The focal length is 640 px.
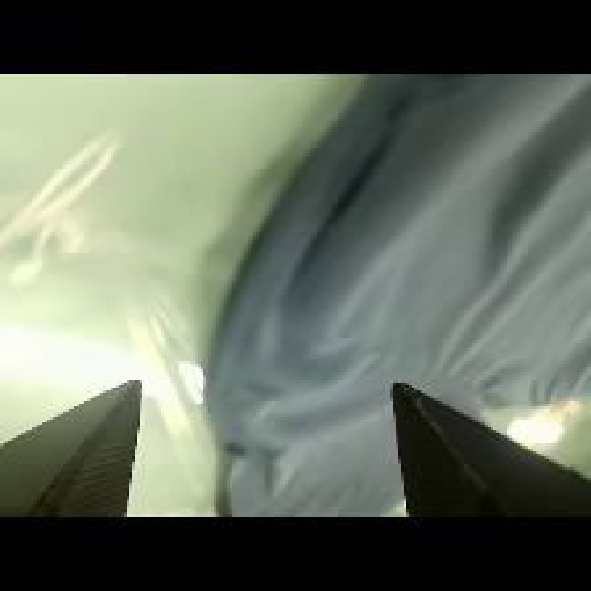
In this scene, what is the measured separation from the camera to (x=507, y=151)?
0.265 meters

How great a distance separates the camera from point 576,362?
18.63 inches

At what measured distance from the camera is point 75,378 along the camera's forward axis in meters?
0.201

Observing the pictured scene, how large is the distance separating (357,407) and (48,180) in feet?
0.672

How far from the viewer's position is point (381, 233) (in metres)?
0.248

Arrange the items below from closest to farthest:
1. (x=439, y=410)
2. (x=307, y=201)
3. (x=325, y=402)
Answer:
(x=439, y=410) < (x=307, y=201) < (x=325, y=402)

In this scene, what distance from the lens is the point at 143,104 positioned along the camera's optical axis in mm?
161

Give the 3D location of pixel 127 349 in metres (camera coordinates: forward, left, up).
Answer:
(0.207, 0.048, -0.014)

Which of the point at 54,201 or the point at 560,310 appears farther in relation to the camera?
the point at 560,310

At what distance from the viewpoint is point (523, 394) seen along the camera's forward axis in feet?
1.468

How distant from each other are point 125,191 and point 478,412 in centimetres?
31.9

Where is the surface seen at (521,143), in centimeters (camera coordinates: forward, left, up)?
(26.8, -10.4, 6.8)

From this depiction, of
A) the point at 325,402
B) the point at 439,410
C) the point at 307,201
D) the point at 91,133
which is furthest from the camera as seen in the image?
the point at 325,402

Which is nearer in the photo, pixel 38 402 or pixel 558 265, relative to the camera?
pixel 38 402

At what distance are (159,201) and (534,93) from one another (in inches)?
6.45

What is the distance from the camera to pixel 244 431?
0.273 meters

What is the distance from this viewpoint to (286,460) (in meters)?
0.309

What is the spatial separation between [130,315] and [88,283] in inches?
0.81

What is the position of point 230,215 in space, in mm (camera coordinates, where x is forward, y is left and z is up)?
(199, 14, 28)

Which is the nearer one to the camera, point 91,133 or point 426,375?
point 91,133

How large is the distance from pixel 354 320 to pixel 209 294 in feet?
0.266

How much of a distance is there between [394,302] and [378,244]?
0.129 feet

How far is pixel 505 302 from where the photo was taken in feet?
1.126
